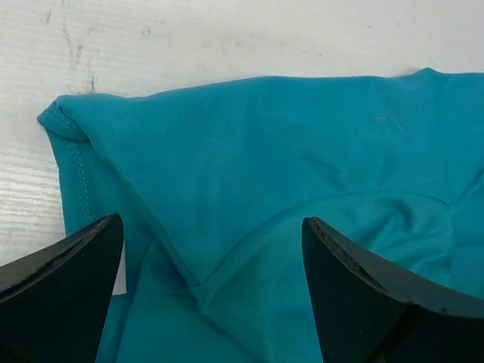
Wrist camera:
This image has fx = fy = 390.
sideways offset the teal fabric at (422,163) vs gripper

right: 13.5 cm

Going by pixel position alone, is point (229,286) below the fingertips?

yes

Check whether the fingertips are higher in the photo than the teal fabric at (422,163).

no

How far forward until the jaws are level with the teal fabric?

9.2 cm

